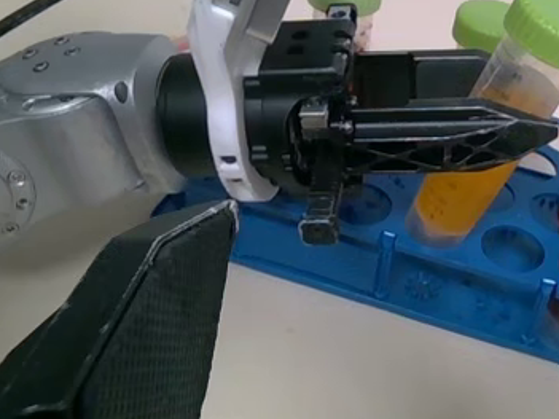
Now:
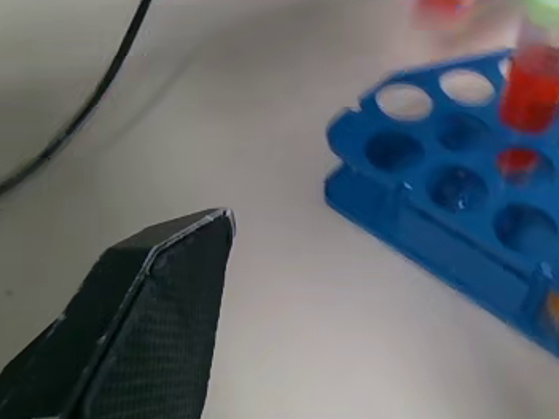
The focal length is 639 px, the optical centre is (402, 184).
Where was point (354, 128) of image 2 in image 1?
hidden
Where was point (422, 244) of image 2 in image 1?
[263, 244]
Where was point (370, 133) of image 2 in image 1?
hidden
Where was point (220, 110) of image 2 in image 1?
hidden
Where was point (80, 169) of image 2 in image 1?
out of view
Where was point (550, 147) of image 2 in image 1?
hidden
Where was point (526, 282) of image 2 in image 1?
[370, 249]
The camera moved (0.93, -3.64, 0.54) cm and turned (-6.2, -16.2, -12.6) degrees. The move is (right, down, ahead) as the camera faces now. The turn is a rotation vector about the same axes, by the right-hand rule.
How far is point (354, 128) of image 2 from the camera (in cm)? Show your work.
Match in image 1: hidden, so can't triangulate
Depth: about 29.7 cm
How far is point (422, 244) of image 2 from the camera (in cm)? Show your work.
Match in image 1: (263, 244)
Lens distortion: small
Corrected for the turn = (263, 244) rotated by (6.2, 16.2, 12.6) degrees = (443, 163)
Parallax in y = 163 - 244 = -81 px
Pixels from centre = 163 - 184 = -21 px
Depth = (focal length * move down - pixels from centre * move ahead) / parallax = (639 * (-3.64) - (-21) * 0.54) / (-81) = (-2325.96 - (-11.34)) / (-81) = -2314.62 / (-81) = 28.6 cm
